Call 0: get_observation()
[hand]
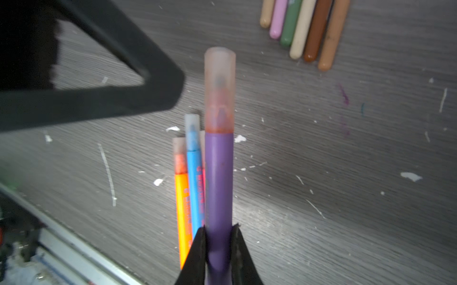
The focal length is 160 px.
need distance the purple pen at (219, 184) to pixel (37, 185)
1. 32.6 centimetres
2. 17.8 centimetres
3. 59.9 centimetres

1

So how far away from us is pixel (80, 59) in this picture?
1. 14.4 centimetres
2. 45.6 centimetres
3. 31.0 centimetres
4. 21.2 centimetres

4

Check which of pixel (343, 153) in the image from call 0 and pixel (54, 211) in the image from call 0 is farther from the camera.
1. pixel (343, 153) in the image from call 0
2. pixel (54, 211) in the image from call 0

2

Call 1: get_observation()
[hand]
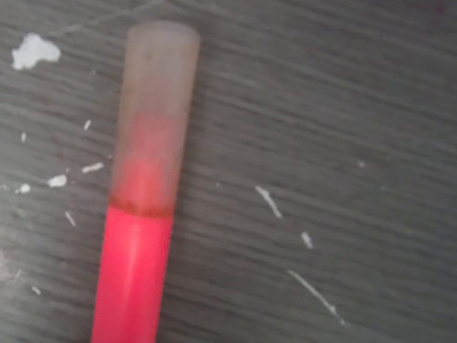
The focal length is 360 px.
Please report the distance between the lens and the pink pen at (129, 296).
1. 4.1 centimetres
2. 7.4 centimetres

2

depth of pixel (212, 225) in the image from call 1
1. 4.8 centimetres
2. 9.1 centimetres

2

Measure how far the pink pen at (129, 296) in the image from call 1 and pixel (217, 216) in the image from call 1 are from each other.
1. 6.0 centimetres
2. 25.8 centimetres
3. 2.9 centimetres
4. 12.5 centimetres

3

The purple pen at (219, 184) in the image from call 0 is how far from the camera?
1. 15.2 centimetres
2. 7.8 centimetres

2

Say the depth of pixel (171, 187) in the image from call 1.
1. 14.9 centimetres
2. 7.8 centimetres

2

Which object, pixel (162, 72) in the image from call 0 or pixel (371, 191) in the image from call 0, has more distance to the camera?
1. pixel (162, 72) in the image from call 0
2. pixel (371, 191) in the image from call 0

2

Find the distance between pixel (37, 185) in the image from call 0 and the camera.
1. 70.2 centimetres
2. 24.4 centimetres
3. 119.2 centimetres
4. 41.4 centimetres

2

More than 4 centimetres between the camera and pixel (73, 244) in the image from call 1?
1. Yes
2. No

1

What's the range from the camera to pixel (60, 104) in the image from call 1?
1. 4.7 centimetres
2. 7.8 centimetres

2

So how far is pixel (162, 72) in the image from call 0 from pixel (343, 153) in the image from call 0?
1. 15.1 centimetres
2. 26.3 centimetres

1

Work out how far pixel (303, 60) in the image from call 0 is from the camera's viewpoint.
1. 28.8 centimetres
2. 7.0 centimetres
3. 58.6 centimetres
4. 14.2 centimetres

4

